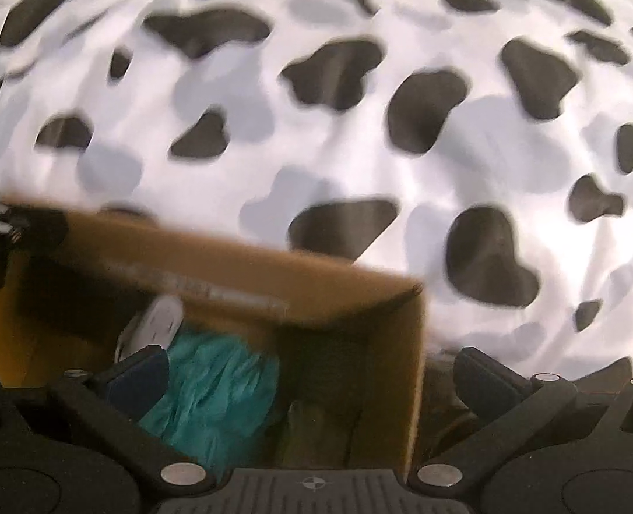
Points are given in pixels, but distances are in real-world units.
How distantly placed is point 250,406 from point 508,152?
0.231 m

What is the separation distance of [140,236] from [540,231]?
0.234 metres

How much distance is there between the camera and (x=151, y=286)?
0.275 metres

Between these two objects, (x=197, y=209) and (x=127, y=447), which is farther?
(x=197, y=209)

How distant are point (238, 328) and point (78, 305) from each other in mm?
122

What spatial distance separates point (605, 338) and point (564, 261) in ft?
0.246

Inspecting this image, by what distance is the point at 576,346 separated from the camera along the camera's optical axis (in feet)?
0.870

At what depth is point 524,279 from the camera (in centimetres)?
25.5

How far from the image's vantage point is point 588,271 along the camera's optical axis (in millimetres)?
245

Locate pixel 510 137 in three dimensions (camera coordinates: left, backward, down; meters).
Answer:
(-0.127, -0.259, -0.078)

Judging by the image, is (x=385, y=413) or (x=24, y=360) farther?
(x=24, y=360)

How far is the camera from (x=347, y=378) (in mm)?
292

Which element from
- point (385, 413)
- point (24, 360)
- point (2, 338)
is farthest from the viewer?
point (24, 360)

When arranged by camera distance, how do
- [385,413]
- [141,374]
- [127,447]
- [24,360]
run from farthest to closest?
[24,360]
[385,413]
[141,374]
[127,447]

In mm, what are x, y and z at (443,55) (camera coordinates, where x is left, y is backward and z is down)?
(-95, -290, -149)

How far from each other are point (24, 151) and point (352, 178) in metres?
0.237

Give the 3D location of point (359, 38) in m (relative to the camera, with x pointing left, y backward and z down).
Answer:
(-0.032, -0.290, -0.159)

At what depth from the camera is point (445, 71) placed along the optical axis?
28.1 cm

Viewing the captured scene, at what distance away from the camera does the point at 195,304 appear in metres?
0.284

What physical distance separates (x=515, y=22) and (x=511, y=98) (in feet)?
0.318

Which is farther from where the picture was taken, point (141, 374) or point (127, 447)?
point (141, 374)

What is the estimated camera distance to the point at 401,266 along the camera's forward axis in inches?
10.34

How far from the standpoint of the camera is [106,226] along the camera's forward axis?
22.0 cm
